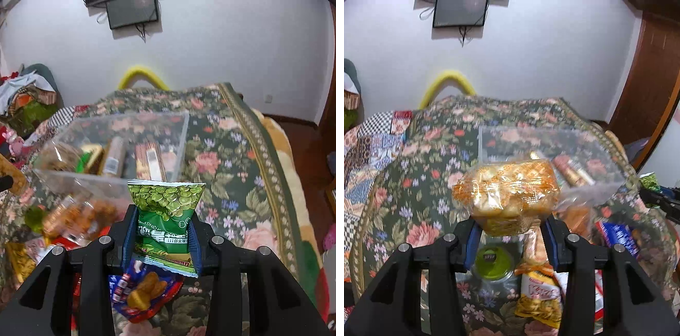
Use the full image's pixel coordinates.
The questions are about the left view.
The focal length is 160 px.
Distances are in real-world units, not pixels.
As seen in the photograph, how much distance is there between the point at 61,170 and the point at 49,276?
8.10 inches

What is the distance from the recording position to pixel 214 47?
39.77 inches

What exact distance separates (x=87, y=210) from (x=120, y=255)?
0.421 feet

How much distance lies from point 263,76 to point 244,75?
21.3cm

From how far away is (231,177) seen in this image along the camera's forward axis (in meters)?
0.240

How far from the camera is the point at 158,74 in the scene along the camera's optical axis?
4.013ft

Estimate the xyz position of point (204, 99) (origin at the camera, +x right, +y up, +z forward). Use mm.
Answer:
(122, 225, 482)

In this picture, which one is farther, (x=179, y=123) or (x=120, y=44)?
(x=120, y=44)

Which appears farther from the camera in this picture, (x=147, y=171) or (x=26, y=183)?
(x=26, y=183)

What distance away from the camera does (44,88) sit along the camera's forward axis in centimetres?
102.0

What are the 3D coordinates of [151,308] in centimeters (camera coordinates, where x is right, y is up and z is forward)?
(-1.4, -13.9, 11.2)

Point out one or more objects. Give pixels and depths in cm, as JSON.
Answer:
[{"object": "green pea snack bag", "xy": [166, 207], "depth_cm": 10.0}, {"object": "blue-and-red bag", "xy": [144, 289], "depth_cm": 11.2}]

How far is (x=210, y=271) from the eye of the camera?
0.061 meters

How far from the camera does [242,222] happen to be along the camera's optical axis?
0.186m

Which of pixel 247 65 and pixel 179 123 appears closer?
pixel 179 123

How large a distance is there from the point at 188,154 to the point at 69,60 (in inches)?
62.05

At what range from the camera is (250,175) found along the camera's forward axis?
0.774 feet

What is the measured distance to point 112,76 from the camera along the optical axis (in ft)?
4.015
